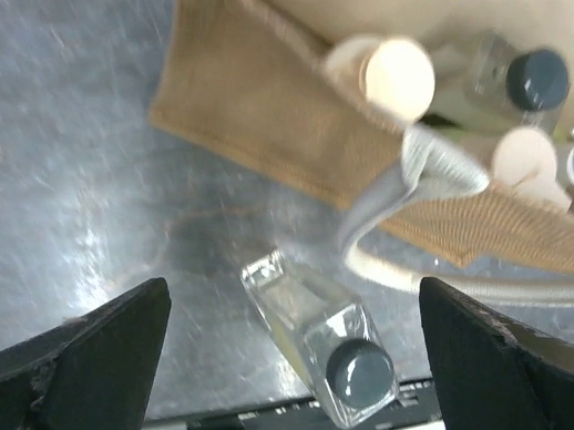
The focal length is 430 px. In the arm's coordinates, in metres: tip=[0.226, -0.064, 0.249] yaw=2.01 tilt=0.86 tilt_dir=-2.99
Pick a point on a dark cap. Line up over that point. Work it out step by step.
Dark cap: pixel (539, 77)
Spot straight below the gripper: (208, 231)
Offset right in the picture ≈ 0.163 m
Offset up in the picture ≈ 0.096 m
Picture right, in the arm's axes = (cos(yaw), sin(yaw)) = (cos(2.01), sin(2.01)) = (-0.425, 0.905)
Picture up, in the arm's axes = (-sin(yaw), cos(yaw)) = (-0.905, -0.425)
Move = offset right · picture right + offset up · picture up = 0.163 · (-0.425, 0.905) + 0.096 · (-0.905, -0.425) = (-0.156, 0.107) m
New position = tip + move = (0.226, -0.064) + (-0.156, 0.107) = (0.070, 0.043) m
Length of the move = √((-0.156)² + 0.107²) = 0.189 m
Lined up already (within 0.02 m)? 0.189 ≥ 0.02, so no
